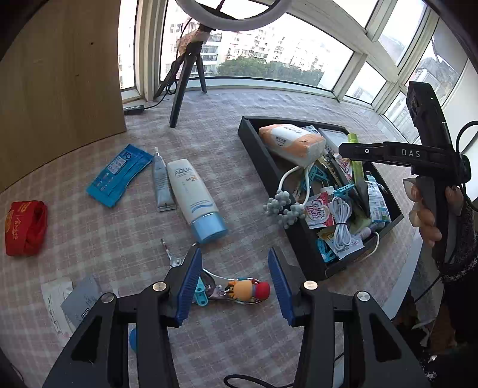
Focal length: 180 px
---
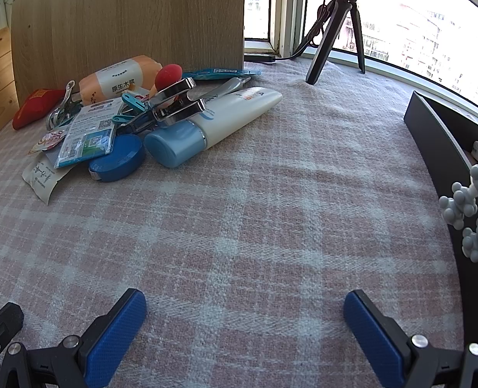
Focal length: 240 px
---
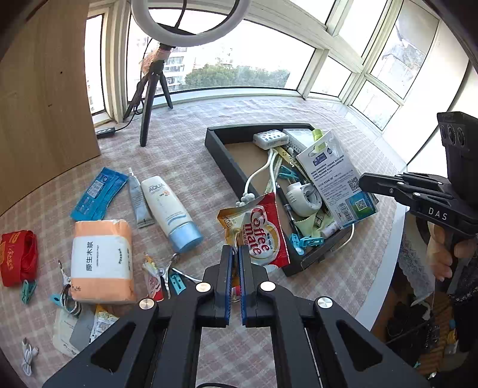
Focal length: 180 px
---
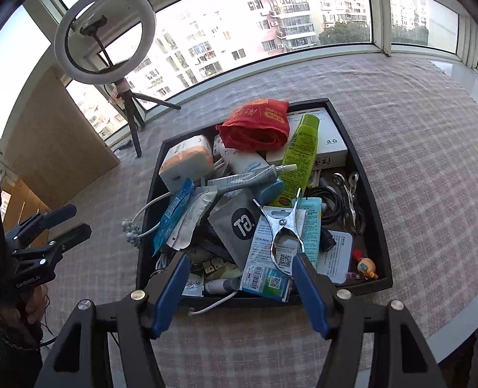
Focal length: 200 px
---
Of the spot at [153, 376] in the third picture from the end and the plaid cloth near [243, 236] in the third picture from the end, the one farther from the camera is the plaid cloth near [243, 236] in the third picture from the end.
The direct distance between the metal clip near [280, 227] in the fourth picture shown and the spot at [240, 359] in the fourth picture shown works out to 0.193 meters.
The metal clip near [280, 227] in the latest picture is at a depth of 0.204 meters.
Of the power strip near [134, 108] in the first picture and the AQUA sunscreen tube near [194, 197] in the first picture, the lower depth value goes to the AQUA sunscreen tube.
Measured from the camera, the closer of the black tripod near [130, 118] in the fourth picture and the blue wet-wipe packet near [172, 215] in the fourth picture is the blue wet-wipe packet.
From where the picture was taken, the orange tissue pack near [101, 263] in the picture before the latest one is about 0.165 meters away.
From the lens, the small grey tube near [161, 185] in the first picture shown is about 0.262 meters away.
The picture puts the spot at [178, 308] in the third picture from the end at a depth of 0.104 meters.
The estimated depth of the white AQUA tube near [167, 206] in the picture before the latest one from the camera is 0.256 meters.
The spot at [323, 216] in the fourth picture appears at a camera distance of 0.232 meters.
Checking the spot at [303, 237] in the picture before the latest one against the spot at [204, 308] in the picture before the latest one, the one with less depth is the spot at [204, 308] in the picture before the latest one.
